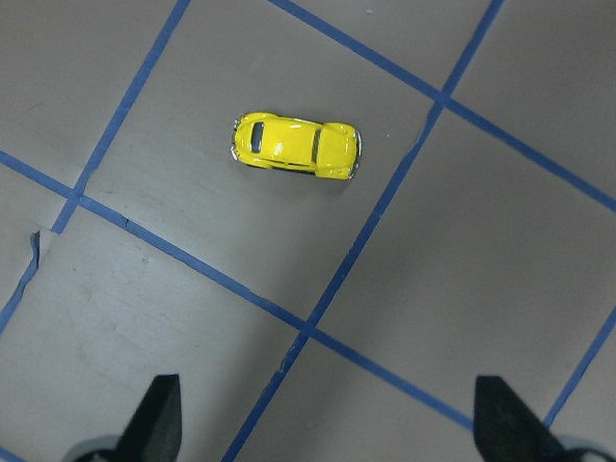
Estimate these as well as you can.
**Would a 10cm advance of the TCP along its approach vector fall short of the car? Return a boolean.**
true

**left or right of the gripper, the car?**
left

